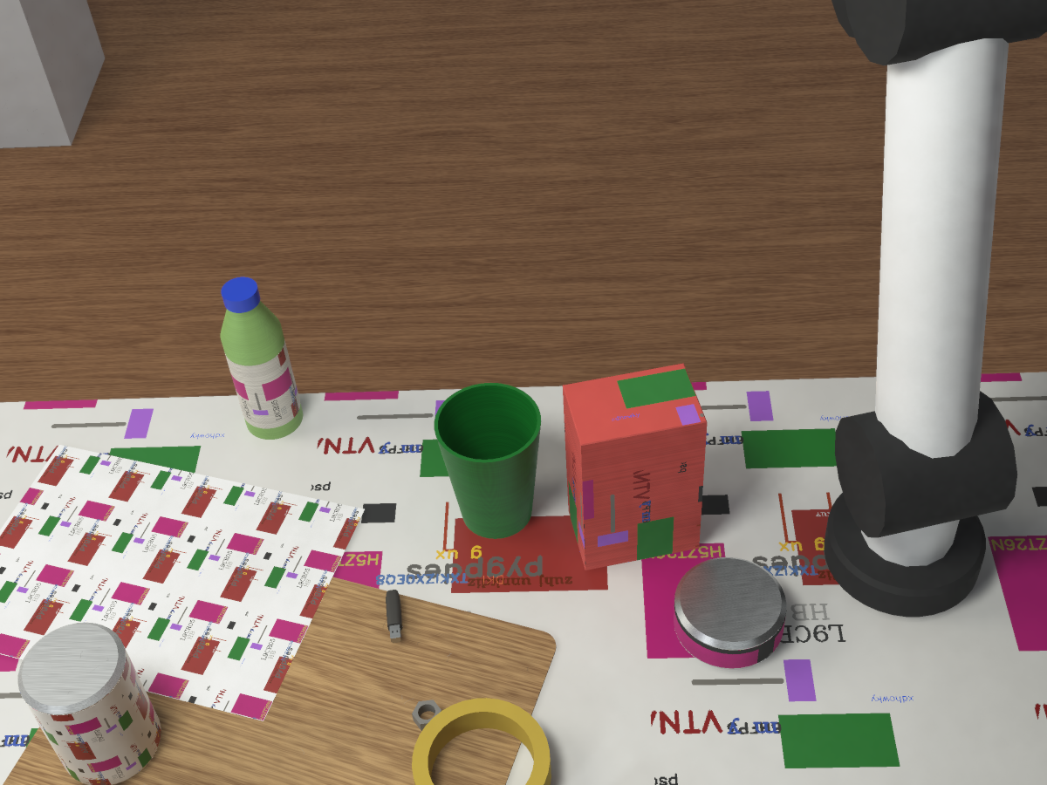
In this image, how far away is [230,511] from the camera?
1184 mm

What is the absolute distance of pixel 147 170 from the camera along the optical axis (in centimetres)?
256.7

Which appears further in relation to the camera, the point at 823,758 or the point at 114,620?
the point at 114,620

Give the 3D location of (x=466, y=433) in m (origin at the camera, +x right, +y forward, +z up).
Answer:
(-0.047, 1.140, -0.033)

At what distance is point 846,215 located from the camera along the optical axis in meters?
2.372

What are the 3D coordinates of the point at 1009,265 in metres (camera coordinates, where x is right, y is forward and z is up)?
(0.797, 2.265, 0.208)

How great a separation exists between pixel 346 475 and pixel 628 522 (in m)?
0.267

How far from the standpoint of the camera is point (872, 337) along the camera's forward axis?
7.113 ft

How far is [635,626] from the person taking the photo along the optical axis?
1.085 m

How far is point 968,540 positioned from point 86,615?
0.705 m

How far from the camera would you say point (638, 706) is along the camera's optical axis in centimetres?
103.6

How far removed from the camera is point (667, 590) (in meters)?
1.107

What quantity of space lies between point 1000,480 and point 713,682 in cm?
25.9

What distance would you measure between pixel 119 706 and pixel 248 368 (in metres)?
0.324

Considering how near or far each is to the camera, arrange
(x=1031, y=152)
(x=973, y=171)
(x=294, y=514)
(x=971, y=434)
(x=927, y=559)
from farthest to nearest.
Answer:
(x=1031, y=152), (x=294, y=514), (x=927, y=559), (x=971, y=434), (x=973, y=171)

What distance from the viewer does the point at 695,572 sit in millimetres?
1074

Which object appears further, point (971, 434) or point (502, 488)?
point (502, 488)

